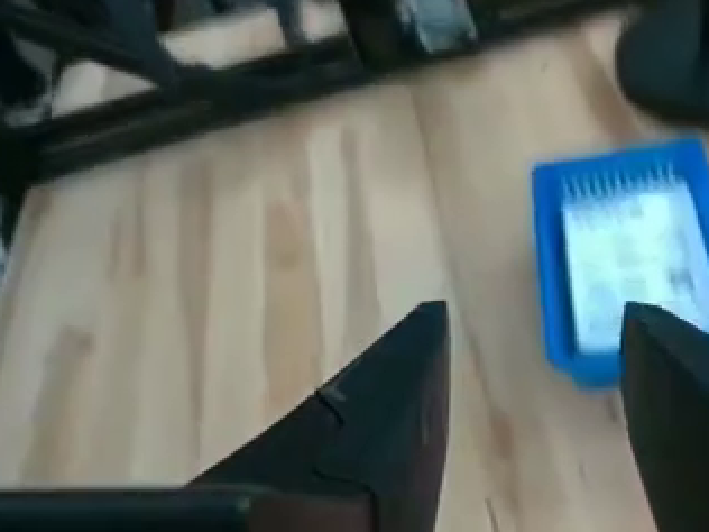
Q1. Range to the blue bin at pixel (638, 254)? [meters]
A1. approx. 0.431 m

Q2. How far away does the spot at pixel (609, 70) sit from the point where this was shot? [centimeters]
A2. approx. 58.7 cm

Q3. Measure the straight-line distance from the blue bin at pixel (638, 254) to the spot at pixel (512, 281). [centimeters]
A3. approx. 9.4 cm

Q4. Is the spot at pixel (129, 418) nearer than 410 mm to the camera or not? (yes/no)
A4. no

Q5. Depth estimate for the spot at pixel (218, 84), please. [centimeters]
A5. approx. 69.0 cm

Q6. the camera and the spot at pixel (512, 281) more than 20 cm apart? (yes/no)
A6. yes

